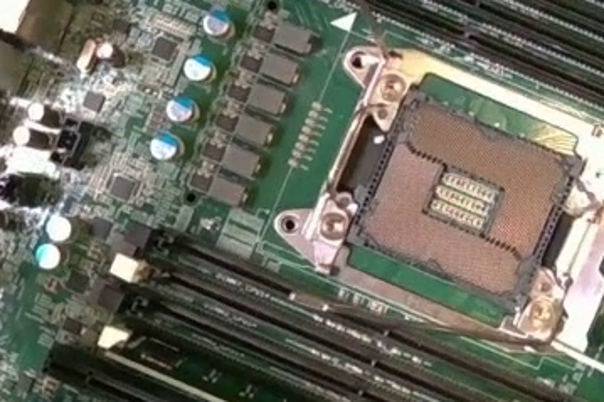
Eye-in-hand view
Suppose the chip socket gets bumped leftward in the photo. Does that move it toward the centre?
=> Yes.
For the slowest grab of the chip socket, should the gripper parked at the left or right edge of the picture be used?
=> Left.
